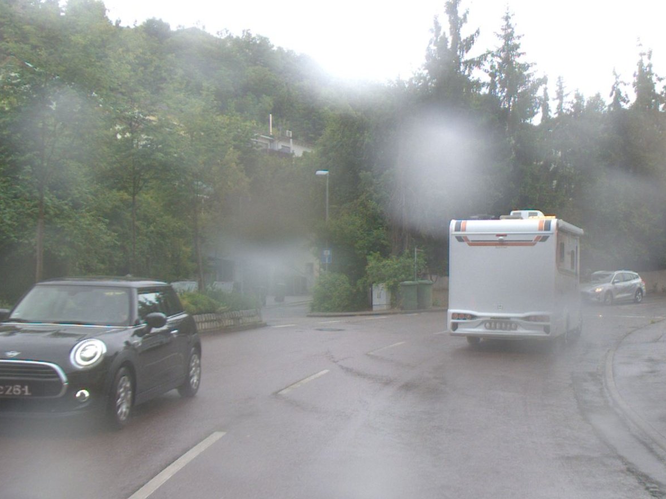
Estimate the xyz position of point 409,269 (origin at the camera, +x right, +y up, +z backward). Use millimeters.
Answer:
(3084, -770, -36499)

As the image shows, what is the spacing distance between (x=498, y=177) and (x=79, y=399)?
32057mm

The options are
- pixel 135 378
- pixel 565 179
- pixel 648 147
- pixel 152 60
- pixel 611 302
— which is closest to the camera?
pixel 135 378

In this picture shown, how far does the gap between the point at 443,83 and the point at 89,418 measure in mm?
33576

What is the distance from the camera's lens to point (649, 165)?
4944cm

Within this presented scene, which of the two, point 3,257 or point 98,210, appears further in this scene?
point 98,210

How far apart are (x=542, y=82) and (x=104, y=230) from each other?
21.4 metres

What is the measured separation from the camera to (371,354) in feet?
56.7

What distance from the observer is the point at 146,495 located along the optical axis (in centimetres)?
638

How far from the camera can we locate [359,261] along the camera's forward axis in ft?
138

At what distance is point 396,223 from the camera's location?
125 feet

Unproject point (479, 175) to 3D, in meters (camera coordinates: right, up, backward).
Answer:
(6.20, 3.01, -38.34)

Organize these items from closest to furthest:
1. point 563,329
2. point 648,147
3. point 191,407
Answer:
point 191,407
point 563,329
point 648,147

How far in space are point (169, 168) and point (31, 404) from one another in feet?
40.5

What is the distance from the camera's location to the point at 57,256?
108 feet

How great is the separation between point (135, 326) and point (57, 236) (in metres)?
25.0

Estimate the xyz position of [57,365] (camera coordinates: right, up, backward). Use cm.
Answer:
(-250, -101, -837)

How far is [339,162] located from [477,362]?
140 feet

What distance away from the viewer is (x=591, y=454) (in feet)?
27.2

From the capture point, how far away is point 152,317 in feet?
31.5

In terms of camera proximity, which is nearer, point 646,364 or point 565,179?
point 646,364

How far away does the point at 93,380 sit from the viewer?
27.6 ft

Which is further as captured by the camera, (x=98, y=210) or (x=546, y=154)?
(x=546, y=154)
